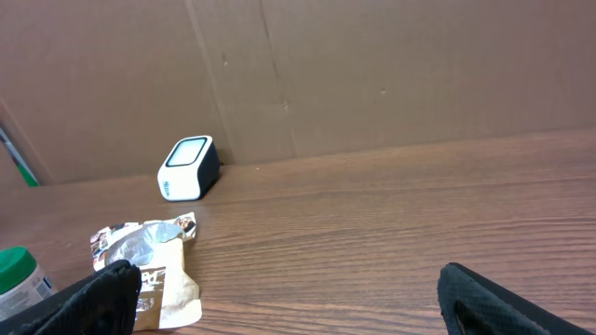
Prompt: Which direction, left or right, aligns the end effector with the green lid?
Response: Left.

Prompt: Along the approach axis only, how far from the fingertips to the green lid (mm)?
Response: ~195 millimeters.

